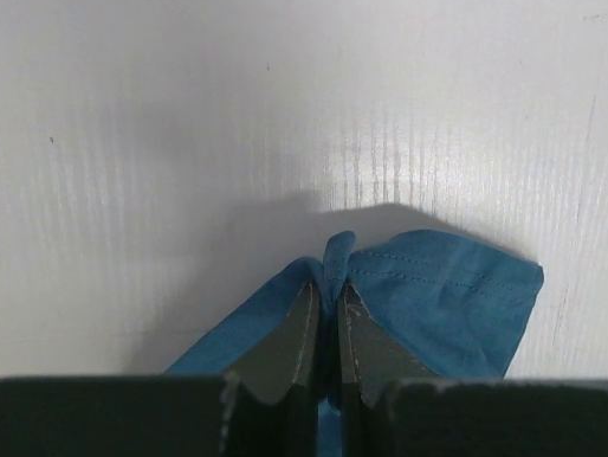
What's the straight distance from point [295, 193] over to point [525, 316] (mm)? About 109mm
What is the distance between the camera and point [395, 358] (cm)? About 8.4cm
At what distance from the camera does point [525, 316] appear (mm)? About 189mm
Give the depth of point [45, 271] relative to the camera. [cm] About 17.1cm
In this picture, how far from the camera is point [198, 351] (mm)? About 176mm
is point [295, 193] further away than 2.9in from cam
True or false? True
